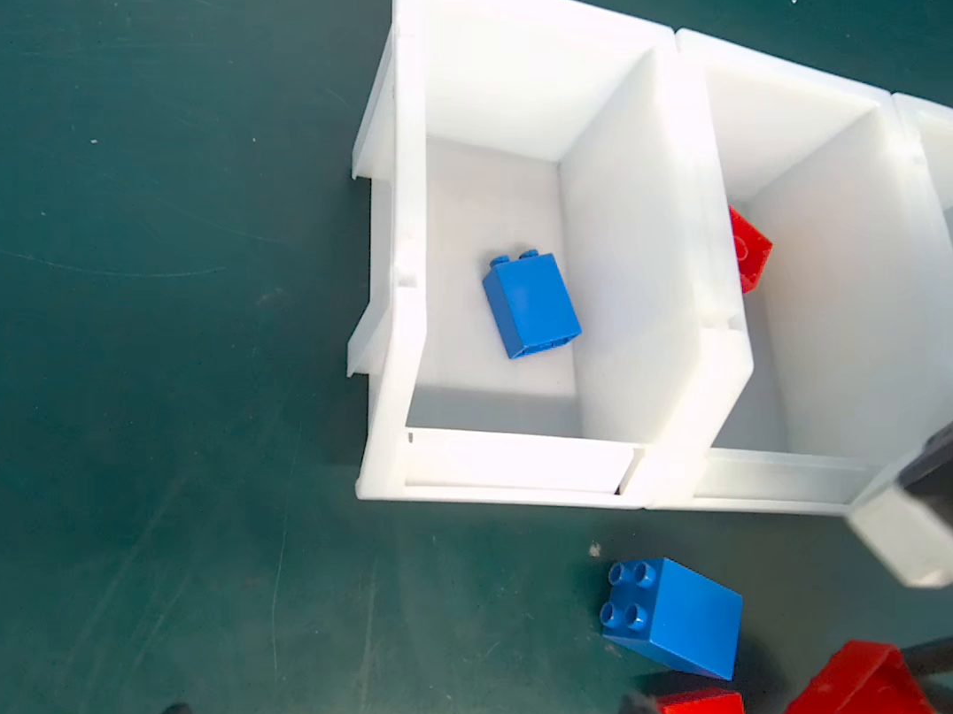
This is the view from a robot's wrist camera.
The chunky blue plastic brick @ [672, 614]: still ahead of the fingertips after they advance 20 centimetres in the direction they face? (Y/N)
N
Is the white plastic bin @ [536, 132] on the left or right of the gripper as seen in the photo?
Should be right.
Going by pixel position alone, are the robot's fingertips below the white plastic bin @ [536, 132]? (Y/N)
Y.
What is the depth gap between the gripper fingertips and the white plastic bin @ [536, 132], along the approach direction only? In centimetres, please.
Around 24.3 centimetres forward.
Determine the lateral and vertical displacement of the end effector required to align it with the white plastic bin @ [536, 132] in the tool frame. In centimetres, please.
It's 6.7 centimetres right and 5.0 centimetres up in the gripper's frame.
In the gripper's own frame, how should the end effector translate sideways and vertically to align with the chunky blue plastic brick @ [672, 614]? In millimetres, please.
Move 104 millimetres right and 97 millimetres down.
